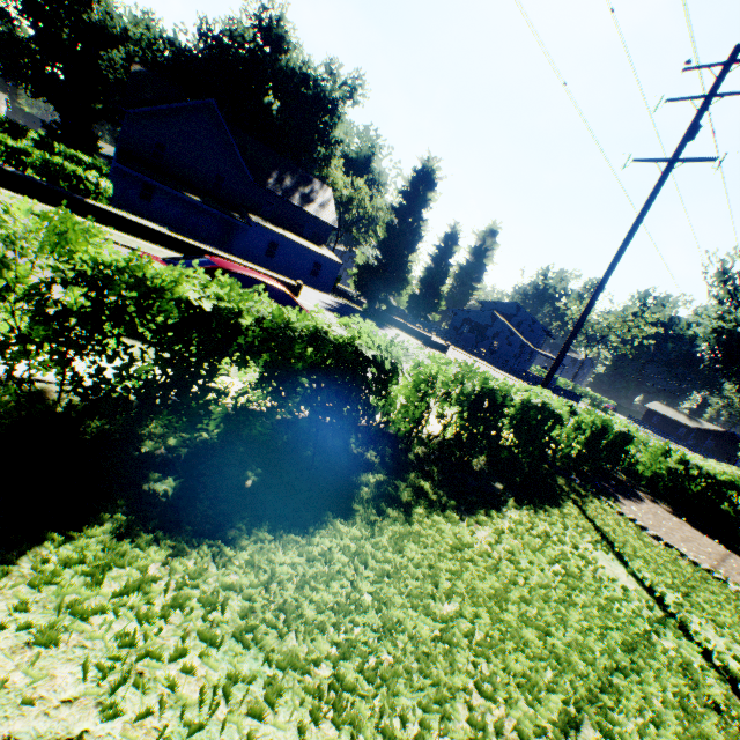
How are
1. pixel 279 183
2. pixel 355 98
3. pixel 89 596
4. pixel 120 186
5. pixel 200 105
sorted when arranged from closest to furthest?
pixel 89 596
pixel 120 186
pixel 200 105
pixel 279 183
pixel 355 98

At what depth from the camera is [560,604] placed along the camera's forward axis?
4.33m

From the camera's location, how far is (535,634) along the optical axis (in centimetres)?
361

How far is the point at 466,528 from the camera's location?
16.5 ft

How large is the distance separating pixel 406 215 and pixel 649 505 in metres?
31.7

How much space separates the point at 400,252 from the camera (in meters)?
35.7

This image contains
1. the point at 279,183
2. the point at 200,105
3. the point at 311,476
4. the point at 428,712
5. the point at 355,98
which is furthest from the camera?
the point at 355,98

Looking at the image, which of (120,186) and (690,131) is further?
(120,186)

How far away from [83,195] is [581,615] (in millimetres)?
21004

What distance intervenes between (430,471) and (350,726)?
4.25m

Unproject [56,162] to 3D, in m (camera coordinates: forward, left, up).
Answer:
(14.69, 12.46, 8.24)

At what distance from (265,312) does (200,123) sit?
121 ft

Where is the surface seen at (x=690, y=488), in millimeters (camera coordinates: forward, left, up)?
(12312, -10677, -3944)

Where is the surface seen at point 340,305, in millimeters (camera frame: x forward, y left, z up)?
(31656, 2523, 5490)

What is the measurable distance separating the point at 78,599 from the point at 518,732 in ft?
10.1

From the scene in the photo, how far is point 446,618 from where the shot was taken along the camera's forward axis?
10.8 feet

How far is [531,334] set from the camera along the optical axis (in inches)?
2312

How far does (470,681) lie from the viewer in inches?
113

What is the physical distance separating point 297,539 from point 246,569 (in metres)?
0.61

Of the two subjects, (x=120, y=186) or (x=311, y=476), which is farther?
(x=120, y=186)

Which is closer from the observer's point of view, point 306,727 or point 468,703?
point 306,727

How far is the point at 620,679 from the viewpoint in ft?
11.8

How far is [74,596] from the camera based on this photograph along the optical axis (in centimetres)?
224
